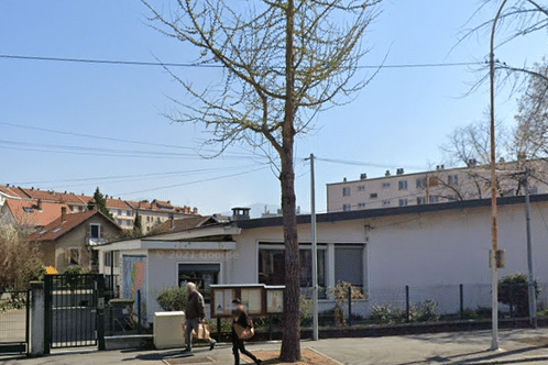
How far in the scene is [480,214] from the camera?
23290 millimetres

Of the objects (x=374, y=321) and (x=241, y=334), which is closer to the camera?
(x=241, y=334)

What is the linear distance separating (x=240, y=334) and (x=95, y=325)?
16.4 feet

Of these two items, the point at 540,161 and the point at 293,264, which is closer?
the point at 293,264

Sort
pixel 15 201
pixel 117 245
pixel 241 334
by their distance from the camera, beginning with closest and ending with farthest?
pixel 241 334 < pixel 117 245 < pixel 15 201

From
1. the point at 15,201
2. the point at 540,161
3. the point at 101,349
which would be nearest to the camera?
the point at 101,349

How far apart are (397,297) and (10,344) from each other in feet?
38.8

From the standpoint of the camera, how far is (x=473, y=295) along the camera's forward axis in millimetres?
21838

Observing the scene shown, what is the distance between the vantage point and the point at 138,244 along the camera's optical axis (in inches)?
725

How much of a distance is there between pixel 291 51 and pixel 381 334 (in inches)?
349

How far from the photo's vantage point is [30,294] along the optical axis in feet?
49.0

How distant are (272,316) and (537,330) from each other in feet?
28.9

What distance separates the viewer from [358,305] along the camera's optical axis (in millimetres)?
20288

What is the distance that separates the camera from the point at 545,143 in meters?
23.0

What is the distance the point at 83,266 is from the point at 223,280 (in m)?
28.1

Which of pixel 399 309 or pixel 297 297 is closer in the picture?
pixel 297 297

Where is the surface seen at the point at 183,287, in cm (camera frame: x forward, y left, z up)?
(1821, 278, -322)

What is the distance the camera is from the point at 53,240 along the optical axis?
46.5 meters

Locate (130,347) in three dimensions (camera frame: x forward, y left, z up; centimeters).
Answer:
(1475, 358, -413)

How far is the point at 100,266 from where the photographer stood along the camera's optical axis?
107 feet

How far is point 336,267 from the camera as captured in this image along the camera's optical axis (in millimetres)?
21458

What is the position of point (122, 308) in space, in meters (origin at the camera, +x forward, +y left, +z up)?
(19.00, 4.85, -4.04)

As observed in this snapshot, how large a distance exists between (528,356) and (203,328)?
7.90 meters
